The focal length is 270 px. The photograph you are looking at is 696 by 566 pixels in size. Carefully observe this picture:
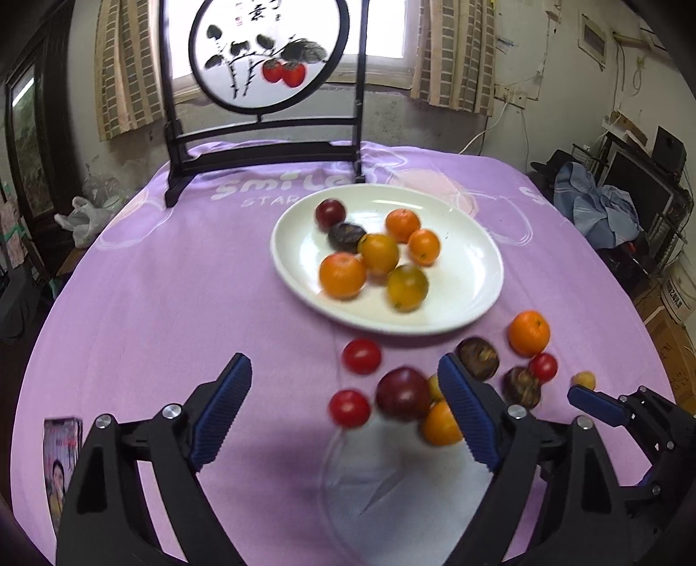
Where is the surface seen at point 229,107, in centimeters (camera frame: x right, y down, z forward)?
(-20.4, -31.8, 36.6)

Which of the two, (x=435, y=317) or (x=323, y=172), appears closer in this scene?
(x=435, y=317)

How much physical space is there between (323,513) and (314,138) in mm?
1144

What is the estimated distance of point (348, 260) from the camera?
0.237 meters

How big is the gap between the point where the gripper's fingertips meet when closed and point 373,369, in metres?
0.078

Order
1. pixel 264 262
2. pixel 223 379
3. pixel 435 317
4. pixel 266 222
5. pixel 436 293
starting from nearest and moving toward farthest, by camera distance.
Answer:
pixel 223 379, pixel 435 317, pixel 436 293, pixel 264 262, pixel 266 222

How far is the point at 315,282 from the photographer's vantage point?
263 mm

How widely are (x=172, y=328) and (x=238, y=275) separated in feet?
0.304

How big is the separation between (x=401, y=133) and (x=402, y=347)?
1.042m

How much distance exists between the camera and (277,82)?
32.3 centimetres

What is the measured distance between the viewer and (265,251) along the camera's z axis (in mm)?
302

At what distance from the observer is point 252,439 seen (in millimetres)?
165

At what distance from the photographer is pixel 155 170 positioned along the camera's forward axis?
0.923m

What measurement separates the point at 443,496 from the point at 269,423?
0.140 m

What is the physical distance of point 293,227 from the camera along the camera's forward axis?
30.6 centimetres

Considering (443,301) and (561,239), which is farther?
(561,239)

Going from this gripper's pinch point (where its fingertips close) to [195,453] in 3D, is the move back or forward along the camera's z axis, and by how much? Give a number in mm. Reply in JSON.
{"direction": "back", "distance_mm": 73}

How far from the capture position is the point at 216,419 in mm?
77

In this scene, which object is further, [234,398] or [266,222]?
[266,222]

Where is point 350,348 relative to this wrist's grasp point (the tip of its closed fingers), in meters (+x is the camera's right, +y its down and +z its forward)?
(0.005, 0.012, 0.070)

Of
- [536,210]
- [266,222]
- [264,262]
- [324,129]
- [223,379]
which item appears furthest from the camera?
[324,129]

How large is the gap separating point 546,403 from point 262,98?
0.556 metres

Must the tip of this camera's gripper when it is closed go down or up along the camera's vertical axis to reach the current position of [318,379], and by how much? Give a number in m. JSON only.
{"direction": "down", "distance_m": 0.039}

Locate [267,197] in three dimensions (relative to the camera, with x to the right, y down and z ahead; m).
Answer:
(-0.115, -0.134, 0.377)

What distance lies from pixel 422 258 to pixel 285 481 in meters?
0.245

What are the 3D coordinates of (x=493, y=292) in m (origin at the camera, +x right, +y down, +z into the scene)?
(0.144, 0.006, 0.229)

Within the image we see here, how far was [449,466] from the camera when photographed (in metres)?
0.154
